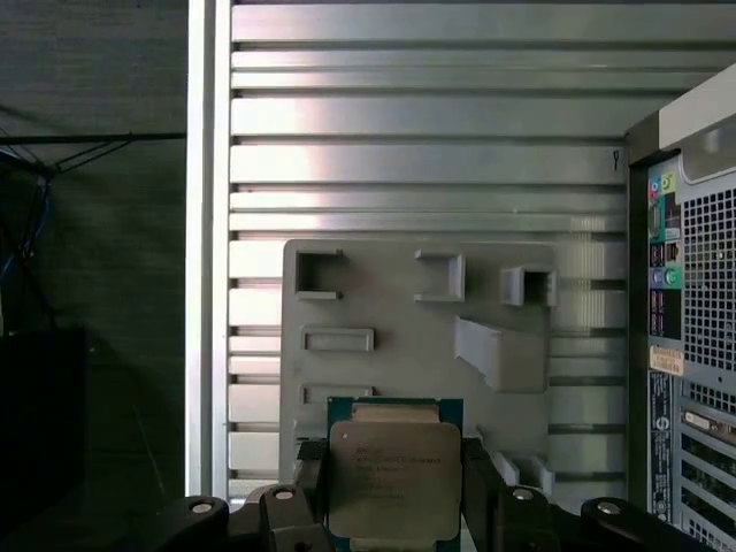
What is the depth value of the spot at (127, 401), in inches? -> Close to 48.5 in.
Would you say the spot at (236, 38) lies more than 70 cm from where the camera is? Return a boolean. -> False
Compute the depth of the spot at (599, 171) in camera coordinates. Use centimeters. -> The depth is 37.6 cm.
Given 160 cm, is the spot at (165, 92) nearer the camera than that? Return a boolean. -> True
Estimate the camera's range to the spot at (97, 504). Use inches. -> Maybe 48.4 in.
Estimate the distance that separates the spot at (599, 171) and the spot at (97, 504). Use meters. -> 1.440 m or so.
